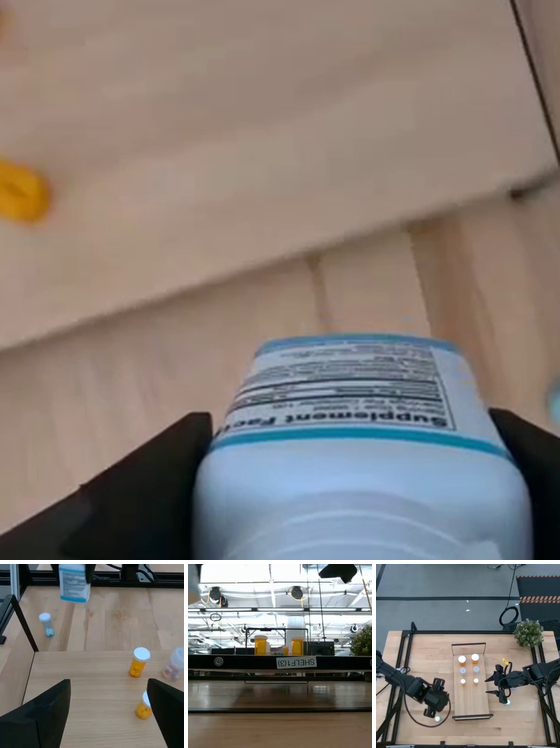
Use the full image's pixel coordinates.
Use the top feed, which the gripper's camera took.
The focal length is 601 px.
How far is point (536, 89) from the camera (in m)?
0.218
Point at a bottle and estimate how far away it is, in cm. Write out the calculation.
Pixel: (246, 533)
Edge pixels: (196, 498), (527, 498)
Span in the image = 527 − 196 = 331 px
Actual span ≈ 4.4 cm
Depth = focal length × actual span / span in the image = 601 × 4.4 / 331 = 8.0 cm
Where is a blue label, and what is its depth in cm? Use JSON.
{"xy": [355, 389], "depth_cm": 9.4}
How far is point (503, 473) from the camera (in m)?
0.078
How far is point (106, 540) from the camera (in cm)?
6.1
